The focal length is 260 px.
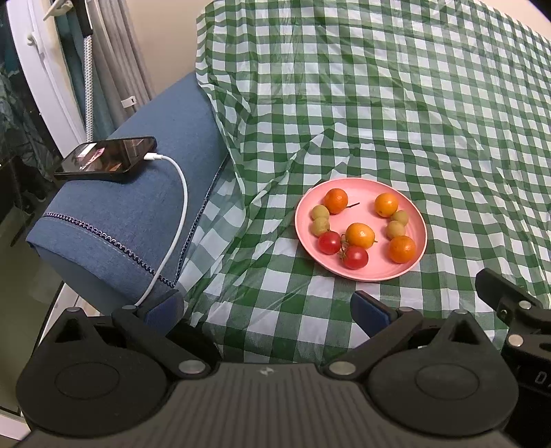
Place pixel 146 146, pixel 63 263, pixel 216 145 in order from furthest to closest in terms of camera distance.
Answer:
1. pixel 216 145
2. pixel 146 146
3. pixel 63 263

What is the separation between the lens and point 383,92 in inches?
20.42

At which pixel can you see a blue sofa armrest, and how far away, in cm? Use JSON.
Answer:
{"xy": [137, 213], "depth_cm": 25.4}

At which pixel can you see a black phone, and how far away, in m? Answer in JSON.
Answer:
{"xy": [106, 159], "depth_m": 0.267}

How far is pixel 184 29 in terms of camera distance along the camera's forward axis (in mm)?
693

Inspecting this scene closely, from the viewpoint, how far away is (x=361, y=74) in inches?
20.55

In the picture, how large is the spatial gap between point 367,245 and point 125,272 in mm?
295

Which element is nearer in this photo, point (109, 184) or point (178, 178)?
point (109, 184)

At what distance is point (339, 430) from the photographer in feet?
0.123

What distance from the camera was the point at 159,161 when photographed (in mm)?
295

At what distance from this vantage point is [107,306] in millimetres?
258

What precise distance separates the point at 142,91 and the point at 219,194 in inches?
30.32

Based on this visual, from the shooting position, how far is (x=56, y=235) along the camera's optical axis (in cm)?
20.6

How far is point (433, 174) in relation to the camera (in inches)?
17.49

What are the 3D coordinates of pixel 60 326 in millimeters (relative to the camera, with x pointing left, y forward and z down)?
(77, 66, 36)

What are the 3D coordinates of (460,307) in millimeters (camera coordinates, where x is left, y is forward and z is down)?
(-257, 259, 104)

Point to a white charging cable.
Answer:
(185, 201)

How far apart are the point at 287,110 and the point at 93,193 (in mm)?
472

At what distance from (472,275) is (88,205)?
20.36 inches

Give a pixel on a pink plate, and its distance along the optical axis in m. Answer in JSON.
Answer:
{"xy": [409, 206], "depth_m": 0.365}

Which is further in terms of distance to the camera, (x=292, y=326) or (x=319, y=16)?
(x=319, y=16)

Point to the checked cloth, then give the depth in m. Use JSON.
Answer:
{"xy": [413, 103], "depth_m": 0.499}
